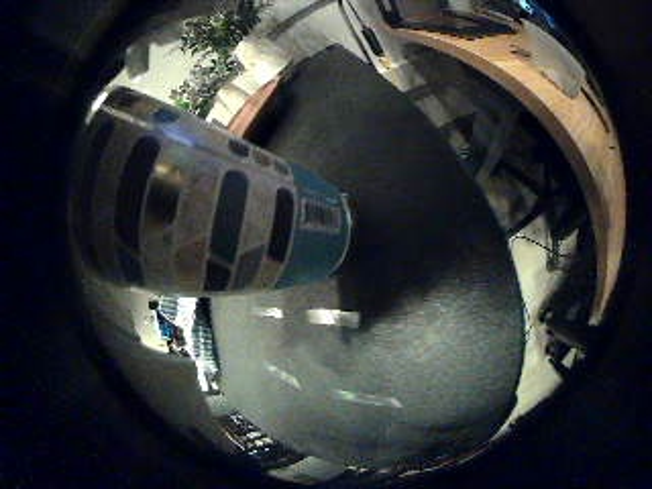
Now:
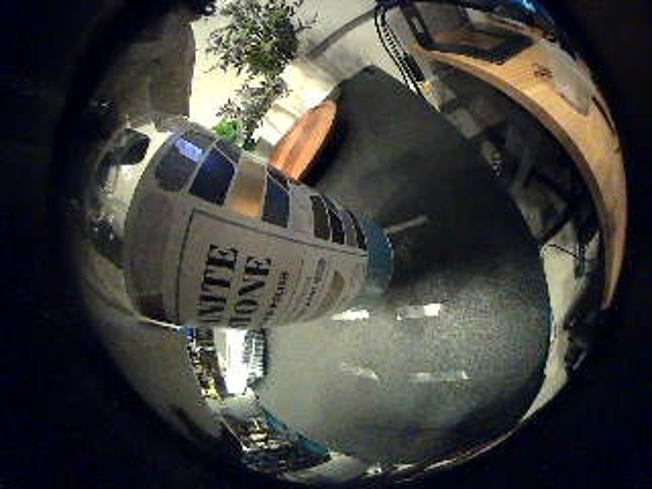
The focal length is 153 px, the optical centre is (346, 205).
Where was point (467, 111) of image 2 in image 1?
[437, 99]
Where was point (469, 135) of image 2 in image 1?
[438, 124]
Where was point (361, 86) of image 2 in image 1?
[321, 64]
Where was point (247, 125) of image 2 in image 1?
[200, 105]
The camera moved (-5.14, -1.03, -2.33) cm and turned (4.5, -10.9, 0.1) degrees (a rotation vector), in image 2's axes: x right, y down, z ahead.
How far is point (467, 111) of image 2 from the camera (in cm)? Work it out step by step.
Match in image 1: (437, 99)
Lens distortion: too large to triangulate
Depth ~ 56.0 cm
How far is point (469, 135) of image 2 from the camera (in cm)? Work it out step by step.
Match in image 1: (438, 124)
Lens distortion: too large to triangulate
Depth ~ 68.4 cm
